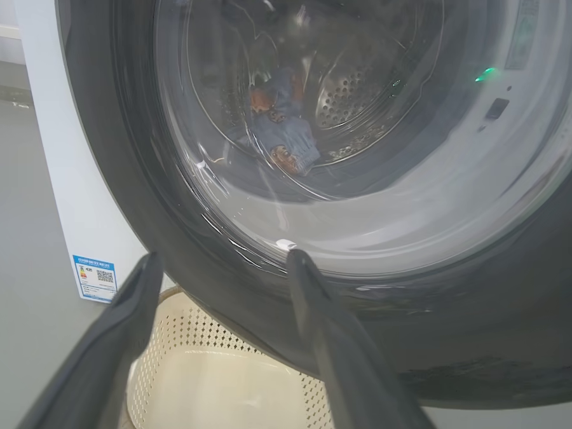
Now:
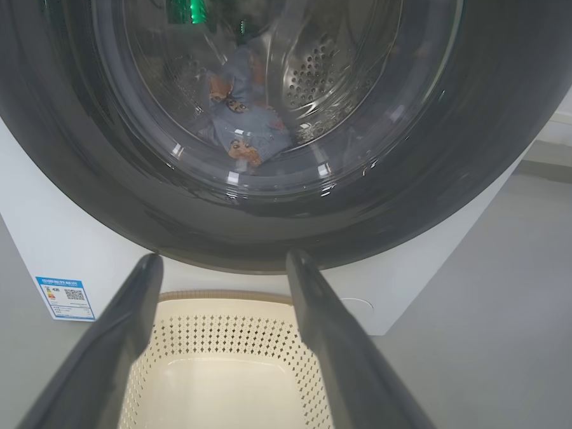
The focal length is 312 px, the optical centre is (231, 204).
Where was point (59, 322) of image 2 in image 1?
[85, 301]
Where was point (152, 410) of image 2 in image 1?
[163, 394]
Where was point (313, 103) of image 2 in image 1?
[344, 124]
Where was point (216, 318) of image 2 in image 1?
hidden
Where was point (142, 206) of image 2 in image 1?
[184, 199]
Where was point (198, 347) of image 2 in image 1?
[211, 341]
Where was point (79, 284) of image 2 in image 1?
[111, 266]
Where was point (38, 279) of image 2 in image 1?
[74, 257]
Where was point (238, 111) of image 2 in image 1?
[279, 122]
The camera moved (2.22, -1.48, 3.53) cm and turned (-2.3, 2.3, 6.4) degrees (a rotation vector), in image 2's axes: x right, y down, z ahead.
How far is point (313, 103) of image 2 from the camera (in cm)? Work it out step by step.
Same point in image 1: (344, 124)
Lens distortion: small
Corrected for the turn = (344, 124) rotated by (2.3, -2.3, -6.4) degrees = (321, 100)
Disparity in x = 321 - 313 = 8 px, too small to triangulate
Depth by eye: about 36.4 cm
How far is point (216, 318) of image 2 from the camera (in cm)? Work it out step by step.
Same point in image 1: hidden, so can't triangulate
Depth by eye: about 46.8 cm
